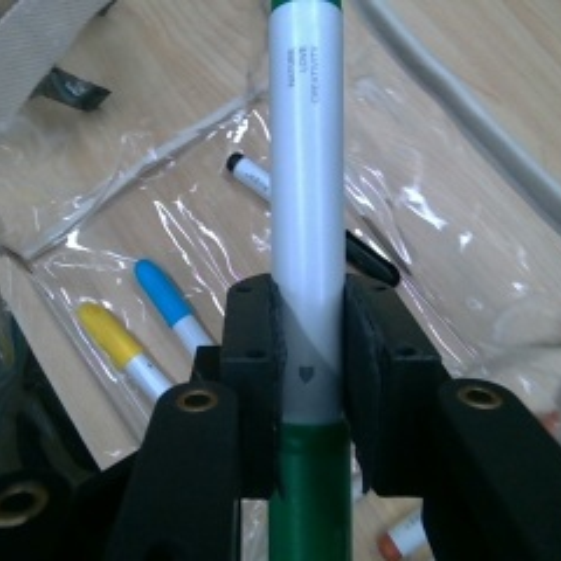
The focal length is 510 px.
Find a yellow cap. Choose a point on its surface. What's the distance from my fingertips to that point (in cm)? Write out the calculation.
Where the fingertips would meet: pixel (303, 310), depth: about 11.2 cm
Yellow cap: pixel (108, 333), depth: about 30.6 cm
Ahead = object depth - fingertip depth = 30.6 - 11.2 = 19.4 cm
Right of the fingertips: about -10.2 cm
Down from the fingertips: about 2.5 cm
Straight-line distance = sqrt(ahead^2 + right^2 + down^2) = sqrt(19.4^2 + (-10.2)^2 + 2.5^2) = 22.1 cm
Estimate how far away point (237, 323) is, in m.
0.088
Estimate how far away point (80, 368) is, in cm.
31.1
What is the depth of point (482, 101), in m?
0.353
